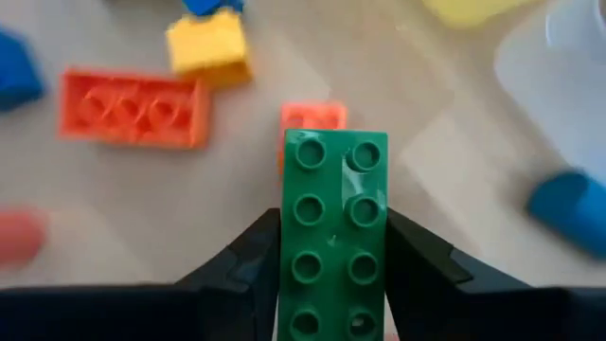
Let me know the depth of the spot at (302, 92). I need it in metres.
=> 0.166 m
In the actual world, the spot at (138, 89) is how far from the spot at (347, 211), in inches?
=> 4.6 in
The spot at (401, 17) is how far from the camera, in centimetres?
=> 16.5 cm
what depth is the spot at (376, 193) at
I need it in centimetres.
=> 9.0 cm
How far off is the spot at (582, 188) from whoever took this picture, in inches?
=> 5.7 in
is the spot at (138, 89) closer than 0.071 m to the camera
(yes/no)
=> No
